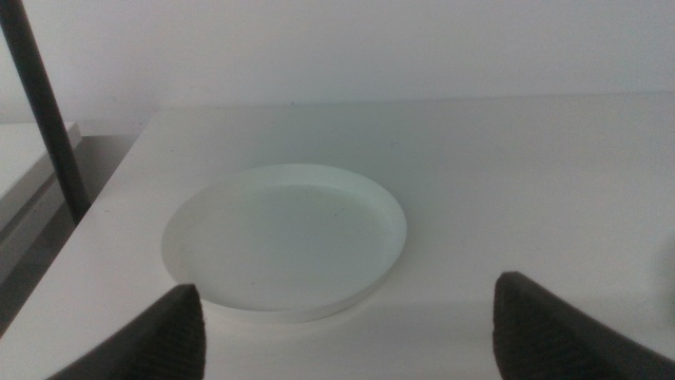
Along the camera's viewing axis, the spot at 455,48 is 579 mm out.
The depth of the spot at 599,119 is 563 mm.
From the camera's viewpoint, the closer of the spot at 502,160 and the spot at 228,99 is the spot at 502,160.
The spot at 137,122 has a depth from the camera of 626 mm.
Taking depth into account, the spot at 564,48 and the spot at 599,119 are 97 mm apart.
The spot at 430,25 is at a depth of 564 mm.
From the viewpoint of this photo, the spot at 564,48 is 581 mm away.
